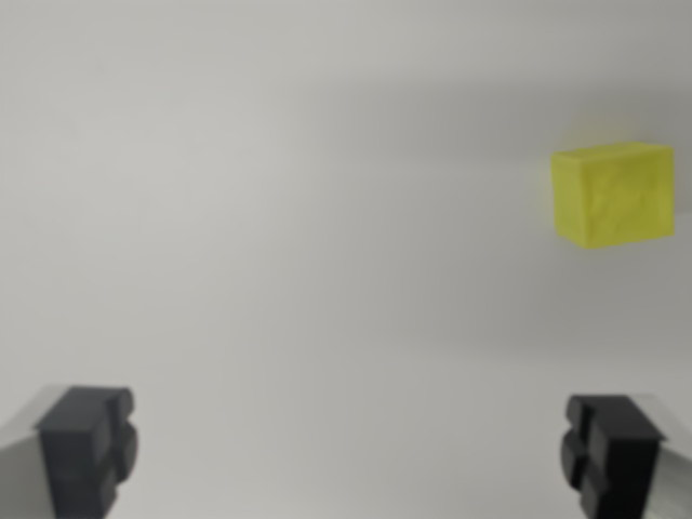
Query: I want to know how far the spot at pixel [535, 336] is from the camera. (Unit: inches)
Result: 16.0
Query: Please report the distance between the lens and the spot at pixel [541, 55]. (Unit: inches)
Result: 14.0
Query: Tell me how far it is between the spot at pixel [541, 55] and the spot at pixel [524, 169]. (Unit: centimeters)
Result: 7.2
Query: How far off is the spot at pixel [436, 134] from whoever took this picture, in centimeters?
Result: 37.0
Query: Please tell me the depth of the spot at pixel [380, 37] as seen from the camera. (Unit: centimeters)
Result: 35.5
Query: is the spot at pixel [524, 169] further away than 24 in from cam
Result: nope
